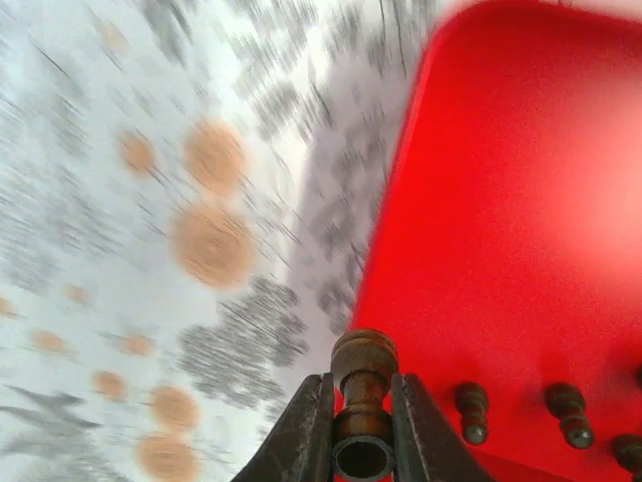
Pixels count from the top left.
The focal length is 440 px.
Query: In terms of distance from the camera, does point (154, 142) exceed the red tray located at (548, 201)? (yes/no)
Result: yes
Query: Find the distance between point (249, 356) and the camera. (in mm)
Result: around 225 mm
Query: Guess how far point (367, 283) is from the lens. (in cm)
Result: around 19.0 cm
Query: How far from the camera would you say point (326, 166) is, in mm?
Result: around 182 mm
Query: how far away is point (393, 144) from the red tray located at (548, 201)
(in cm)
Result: around 6.4 cm
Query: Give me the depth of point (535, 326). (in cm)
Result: around 17.9 cm
